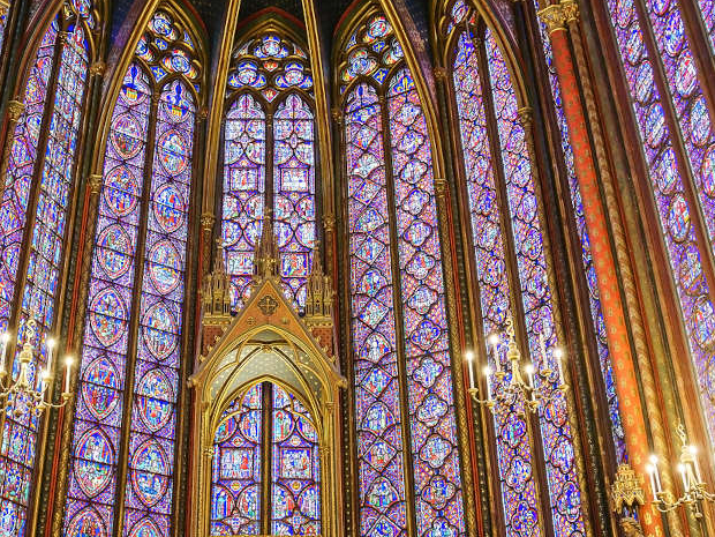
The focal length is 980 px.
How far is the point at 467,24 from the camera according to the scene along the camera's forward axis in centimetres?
2103

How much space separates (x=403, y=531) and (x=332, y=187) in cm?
743

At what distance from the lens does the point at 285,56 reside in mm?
23339

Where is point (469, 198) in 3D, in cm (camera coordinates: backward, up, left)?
(-1968, 141, -222)

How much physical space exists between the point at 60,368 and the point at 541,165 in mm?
9259

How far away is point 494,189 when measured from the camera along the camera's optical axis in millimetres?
18939

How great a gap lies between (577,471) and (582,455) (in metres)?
0.34

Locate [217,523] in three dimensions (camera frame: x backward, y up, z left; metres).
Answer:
(-17.15, -4.47, 2.47)

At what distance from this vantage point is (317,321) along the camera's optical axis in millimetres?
16813

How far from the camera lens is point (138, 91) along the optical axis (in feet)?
70.5

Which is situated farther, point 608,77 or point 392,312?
point 392,312

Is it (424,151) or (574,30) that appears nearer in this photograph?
(574,30)

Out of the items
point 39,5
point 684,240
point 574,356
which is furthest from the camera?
point 39,5

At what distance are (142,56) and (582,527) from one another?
13797 millimetres

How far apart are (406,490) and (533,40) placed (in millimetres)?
8501

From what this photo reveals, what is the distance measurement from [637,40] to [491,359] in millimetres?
5710

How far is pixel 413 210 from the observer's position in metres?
20.8

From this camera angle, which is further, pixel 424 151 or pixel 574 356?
pixel 424 151

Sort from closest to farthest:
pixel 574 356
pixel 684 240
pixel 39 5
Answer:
pixel 684 240, pixel 574 356, pixel 39 5

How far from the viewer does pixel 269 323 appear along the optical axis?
16.4 m

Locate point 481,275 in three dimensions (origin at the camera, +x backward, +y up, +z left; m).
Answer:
(-18.87, -0.12, -2.33)

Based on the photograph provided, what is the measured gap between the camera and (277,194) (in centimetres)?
2169

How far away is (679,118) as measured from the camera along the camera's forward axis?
12.6m
